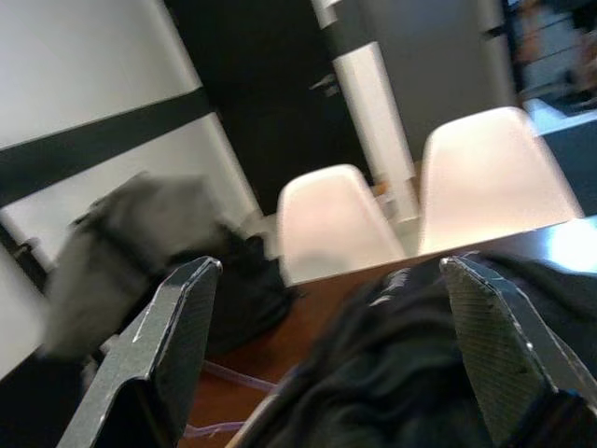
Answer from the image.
**How much distance separates the camera from point (131, 245)?
1: 12.1 inches
2: 20.5 inches**
2

**Which lies at the greater depth: point (284, 213) or point (512, 401)?
1: point (284, 213)
2: point (512, 401)**
1

**Distance of point (106, 269) from camera < 13 inches?
1: Yes
2: No**
2

